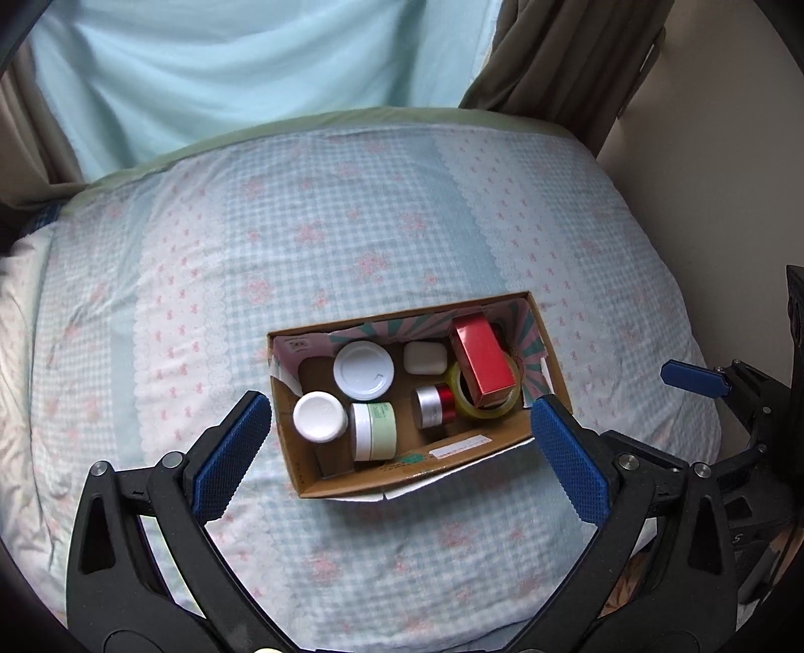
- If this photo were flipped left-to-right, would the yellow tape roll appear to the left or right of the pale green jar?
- left
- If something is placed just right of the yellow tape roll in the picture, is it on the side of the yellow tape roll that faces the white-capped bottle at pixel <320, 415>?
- no
